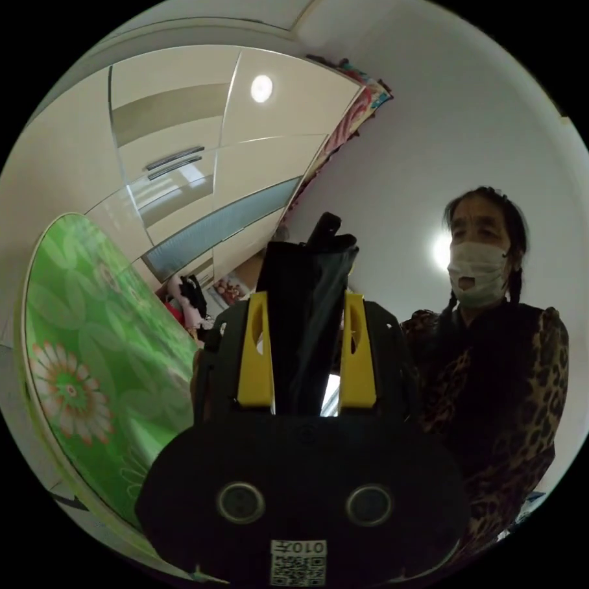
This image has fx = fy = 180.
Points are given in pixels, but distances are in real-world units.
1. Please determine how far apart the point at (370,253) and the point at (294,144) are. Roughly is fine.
About 6 ft.
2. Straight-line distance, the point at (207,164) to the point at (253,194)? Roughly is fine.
About 2 ft.
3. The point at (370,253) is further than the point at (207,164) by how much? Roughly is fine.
About 6 ft.
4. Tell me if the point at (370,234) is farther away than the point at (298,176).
Yes.
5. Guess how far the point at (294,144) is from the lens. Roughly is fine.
About 3 ft.
